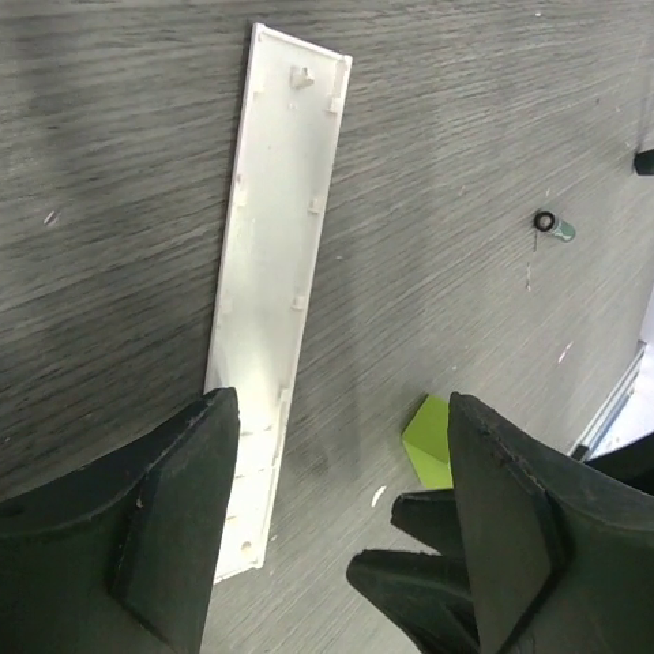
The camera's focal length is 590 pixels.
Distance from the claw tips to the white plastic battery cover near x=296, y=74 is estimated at 0.080 meters.
